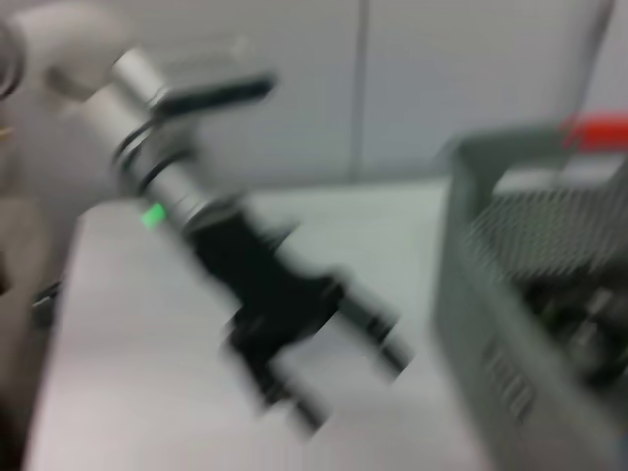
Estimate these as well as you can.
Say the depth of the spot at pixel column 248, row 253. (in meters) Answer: The camera sees the spot at pixel column 248, row 253 at a depth of 0.374 meters.
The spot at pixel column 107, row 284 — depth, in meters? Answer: The spot at pixel column 107, row 284 sits 0.590 meters from the camera.
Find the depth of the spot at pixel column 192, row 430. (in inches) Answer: Measured from the camera, the spot at pixel column 192, row 430 is 18.2 inches away.
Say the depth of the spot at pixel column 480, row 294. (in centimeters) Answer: The estimated depth of the spot at pixel column 480, row 294 from the camera is 40.0 centimeters.
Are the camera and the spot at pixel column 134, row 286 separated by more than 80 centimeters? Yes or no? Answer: no
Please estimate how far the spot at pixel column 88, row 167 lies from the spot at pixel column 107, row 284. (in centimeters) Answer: A straight line from the spot at pixel column 88, row 167 to the spot at pixel column 107, row 284 would be 17.5 centimeters long.
